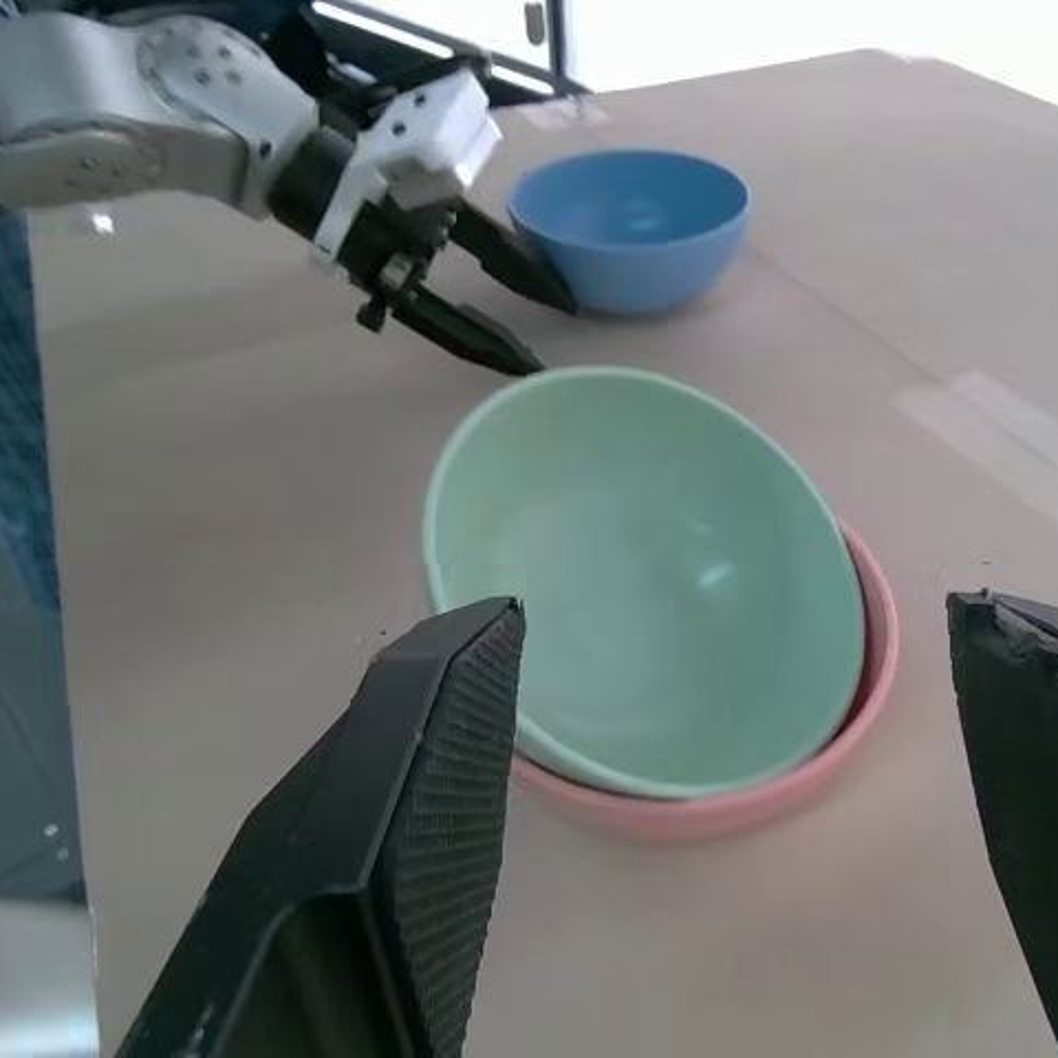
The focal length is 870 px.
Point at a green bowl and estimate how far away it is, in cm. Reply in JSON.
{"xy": [679, 567], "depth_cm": 28.6}
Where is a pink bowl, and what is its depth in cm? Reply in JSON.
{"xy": [715, 816], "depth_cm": 23.4}
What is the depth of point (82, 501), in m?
0.368
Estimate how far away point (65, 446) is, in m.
0.394
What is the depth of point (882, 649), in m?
0.279
